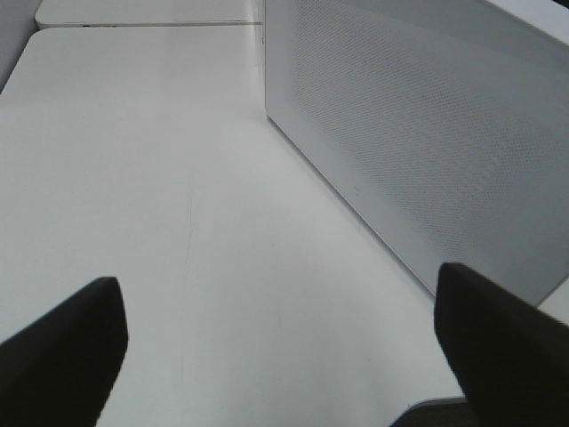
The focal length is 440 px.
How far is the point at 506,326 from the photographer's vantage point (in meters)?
0.089

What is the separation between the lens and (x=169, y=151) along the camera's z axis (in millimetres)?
522

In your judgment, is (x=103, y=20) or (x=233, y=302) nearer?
(x=233, y=302)

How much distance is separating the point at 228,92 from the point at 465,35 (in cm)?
38.6

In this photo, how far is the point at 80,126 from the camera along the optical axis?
54.9 cm

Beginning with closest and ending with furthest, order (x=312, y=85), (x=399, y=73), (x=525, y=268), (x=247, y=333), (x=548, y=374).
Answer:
(x=548, y=374), (x=525, y=268), (x=399, y=73), (x=247, y=333), (x=312, y=85)

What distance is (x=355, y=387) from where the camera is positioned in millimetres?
351

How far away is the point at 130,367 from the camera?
1.174 feet

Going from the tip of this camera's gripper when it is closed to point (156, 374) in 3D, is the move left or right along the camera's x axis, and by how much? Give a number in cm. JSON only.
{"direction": "left", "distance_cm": 10.2}

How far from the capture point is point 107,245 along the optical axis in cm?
43.4

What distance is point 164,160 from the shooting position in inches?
20.19

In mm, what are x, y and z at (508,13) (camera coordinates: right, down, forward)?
(118, -94, 231)

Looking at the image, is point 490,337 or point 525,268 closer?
point 490,337

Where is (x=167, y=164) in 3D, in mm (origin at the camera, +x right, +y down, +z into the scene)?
(-133, -35, 509)

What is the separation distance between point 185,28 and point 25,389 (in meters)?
0.703

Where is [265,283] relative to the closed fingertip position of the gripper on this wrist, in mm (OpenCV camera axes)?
(-16, 52, 289)

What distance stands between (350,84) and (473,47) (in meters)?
0.132

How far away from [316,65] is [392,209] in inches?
5.98

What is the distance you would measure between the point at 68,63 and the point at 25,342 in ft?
2.115

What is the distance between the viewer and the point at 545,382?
0.251ft

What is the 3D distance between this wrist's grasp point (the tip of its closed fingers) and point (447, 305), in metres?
0.043

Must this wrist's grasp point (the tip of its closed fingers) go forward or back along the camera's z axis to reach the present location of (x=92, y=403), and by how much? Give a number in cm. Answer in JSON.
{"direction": "back", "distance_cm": 1.9}

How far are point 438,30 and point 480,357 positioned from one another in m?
0.231

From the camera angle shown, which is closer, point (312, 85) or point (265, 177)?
point (312, 85)

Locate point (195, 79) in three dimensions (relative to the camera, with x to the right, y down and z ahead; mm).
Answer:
(-123, -160, 616)

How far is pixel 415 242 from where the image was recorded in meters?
0.389

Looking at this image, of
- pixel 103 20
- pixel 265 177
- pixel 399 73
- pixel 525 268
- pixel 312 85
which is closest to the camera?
pixel 525 268
